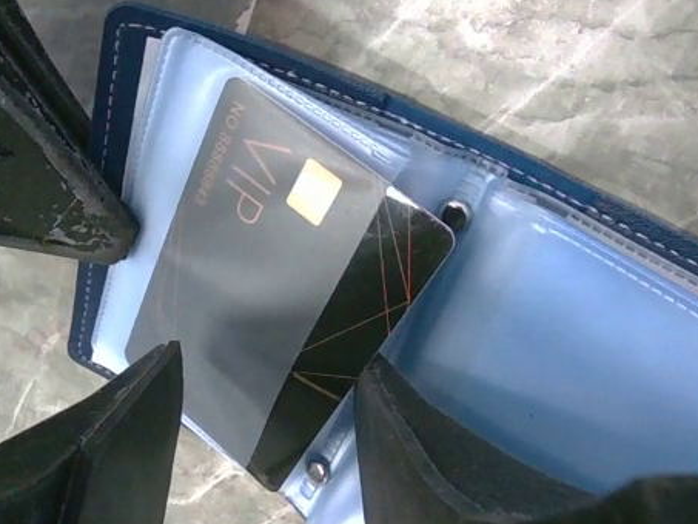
**Question:** How far away from the viewer does the point at <483, 370> sit in millimetres? Roughly is fine.
**Answer:** 130 mm

**Question:** How far away from the viewer does the point at <406, 290> sit in millimetres? Roughly is fine.
**Answer:** 126 mm

**Question:** How far away from the viewer does the point at <586, 296> sit in millimetres? Roughly is fine.
**Answer:** 120 mm

**Question:** How far away from the viewer does the point at <370, 284> sit in millimetres? Roughly is fine.
**Answer:** 128 mm

**Question:** How far away from the viewer does the point at <171, 518> sit in millimetres? Roughly is fine.
**Answer:** 196 mm

